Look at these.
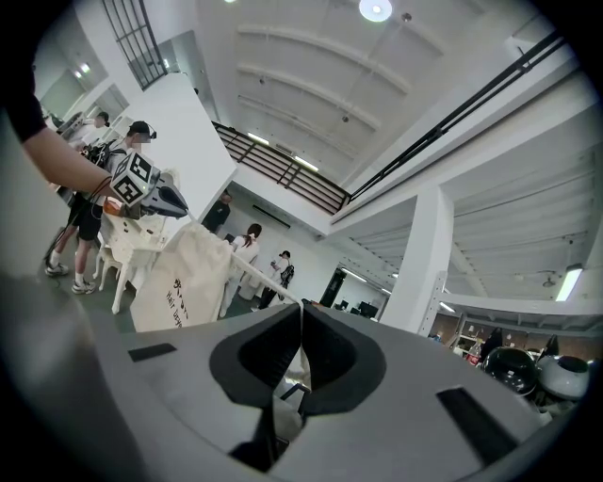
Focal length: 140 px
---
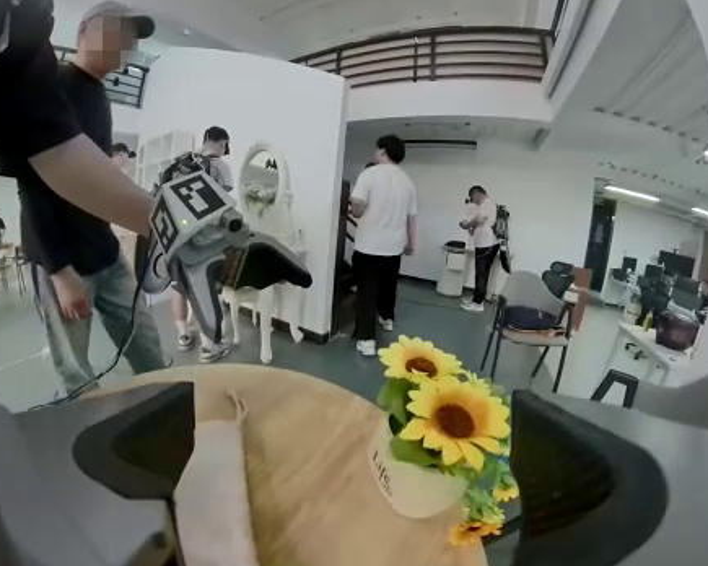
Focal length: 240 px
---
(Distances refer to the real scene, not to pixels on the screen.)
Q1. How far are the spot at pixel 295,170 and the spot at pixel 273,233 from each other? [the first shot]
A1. Roughly 182 centimeters

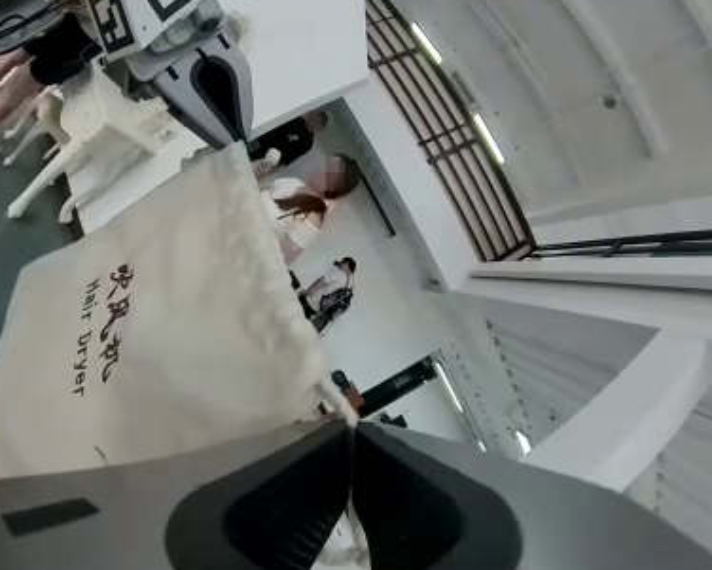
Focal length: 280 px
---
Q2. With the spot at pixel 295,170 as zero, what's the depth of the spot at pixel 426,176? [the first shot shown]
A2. Roughly -243 centimeters

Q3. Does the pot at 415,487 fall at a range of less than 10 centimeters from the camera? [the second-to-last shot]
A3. Nope

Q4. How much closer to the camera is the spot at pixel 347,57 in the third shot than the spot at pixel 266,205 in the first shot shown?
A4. 257 centimeters

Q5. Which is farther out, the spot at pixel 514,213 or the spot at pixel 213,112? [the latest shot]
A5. The spot at pixel 514,213

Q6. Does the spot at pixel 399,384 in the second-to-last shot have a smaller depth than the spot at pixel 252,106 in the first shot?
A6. Yep

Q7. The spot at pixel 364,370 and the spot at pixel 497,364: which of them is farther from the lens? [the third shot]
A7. The spot at pixel 364,370

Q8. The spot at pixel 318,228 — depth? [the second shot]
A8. Roughly 176 centimeters

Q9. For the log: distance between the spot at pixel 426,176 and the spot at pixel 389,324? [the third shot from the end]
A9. Roughly 121 centimeters

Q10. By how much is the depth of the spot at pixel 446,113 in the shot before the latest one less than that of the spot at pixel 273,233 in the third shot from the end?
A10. 160 centimeters

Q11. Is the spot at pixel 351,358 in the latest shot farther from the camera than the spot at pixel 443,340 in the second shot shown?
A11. Yep

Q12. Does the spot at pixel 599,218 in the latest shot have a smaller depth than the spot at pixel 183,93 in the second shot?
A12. Nope

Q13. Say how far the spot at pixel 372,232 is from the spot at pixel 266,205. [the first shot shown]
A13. Roughly 291 centimeters

